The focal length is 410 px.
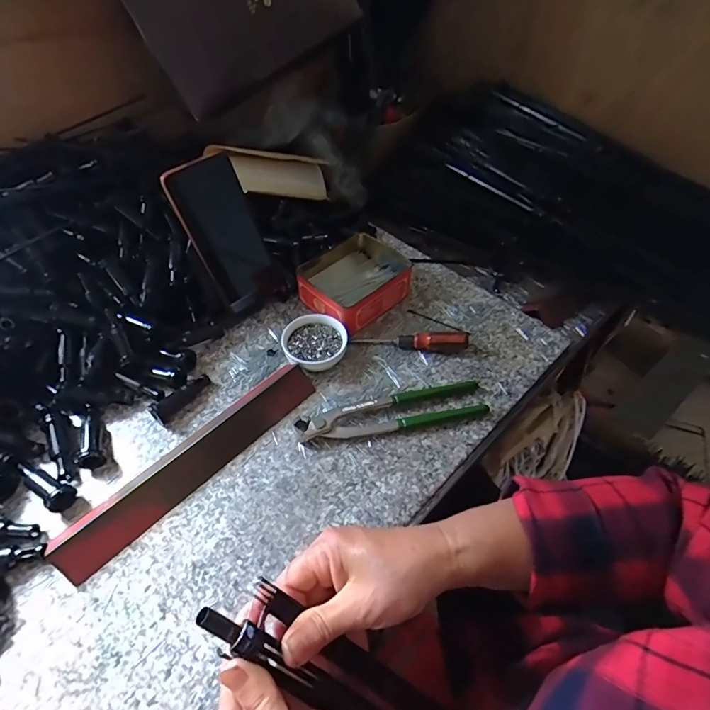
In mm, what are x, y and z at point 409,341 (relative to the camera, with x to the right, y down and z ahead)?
(64, -16, 483)

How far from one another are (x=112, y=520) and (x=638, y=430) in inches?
52.68

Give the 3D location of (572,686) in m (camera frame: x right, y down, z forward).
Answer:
(0.121, 0.184, 0.226)

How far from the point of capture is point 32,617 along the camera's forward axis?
0.32 meters

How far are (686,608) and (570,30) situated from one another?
0.72 m

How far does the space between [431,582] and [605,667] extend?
9.6cm

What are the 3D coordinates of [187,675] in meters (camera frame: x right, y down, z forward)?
(-0.120, 0.230, 0.292)

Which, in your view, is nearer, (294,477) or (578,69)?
(294,477)

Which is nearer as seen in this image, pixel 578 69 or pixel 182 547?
pixel 182 547

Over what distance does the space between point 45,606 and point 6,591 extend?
0.113 feet

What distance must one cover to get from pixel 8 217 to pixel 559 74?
820mm

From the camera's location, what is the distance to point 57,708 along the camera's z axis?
281 mm

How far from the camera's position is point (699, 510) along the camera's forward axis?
28.5 cm

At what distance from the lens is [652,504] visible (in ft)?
0.95

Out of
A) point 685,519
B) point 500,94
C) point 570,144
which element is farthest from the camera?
point 500,94

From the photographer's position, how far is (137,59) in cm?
52.1

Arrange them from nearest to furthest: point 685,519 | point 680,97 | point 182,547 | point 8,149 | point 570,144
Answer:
point 685,519, point 182,547, point 680,97, point 8,149, point 570,144

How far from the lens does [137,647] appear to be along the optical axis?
0.992 feet

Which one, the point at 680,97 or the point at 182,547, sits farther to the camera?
the point at 680,97

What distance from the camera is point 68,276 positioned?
1.523ft

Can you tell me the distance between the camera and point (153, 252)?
0.49m

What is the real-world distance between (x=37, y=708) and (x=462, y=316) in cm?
52.0

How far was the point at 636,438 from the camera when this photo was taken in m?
1.17
